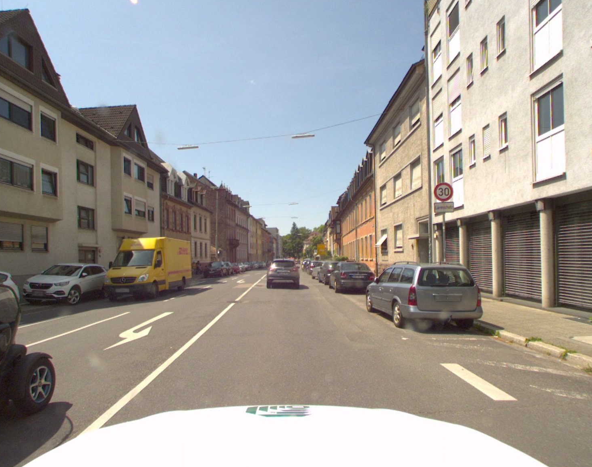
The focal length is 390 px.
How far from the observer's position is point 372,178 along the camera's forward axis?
101ft

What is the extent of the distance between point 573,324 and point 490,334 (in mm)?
1503

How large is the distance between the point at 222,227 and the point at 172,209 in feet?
83.5

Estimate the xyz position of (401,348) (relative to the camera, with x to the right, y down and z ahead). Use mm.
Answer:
(1761, 1946, 6677)

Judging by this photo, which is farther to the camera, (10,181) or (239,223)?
(239,223)

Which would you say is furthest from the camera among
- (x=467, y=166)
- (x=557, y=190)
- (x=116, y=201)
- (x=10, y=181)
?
(x=116, y=201)

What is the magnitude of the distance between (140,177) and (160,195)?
17.7 feet

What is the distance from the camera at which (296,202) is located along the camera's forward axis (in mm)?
53238

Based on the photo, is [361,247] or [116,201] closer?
[116,201]

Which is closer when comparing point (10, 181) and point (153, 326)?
point (153, 326)

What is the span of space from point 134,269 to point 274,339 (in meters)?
10.5

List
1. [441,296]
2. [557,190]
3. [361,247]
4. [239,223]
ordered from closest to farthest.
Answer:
[441,296] → [557,190] → [361,247] → [239,223]

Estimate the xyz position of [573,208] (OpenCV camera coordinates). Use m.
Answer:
(6.81, -0.59, 10.18)

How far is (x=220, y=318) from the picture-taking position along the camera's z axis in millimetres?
9890

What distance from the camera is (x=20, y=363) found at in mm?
3784

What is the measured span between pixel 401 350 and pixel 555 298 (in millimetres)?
6156

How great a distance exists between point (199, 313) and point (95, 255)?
1665 centimetres

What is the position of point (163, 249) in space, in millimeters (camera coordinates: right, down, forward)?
(-6183, 758, 17738)

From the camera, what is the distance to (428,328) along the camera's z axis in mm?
8557

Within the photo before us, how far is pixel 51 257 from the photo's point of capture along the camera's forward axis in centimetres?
1963

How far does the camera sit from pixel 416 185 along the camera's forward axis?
65.1 ft

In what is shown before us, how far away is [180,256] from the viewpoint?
20.0 meters

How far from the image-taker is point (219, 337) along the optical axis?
24.7 feet
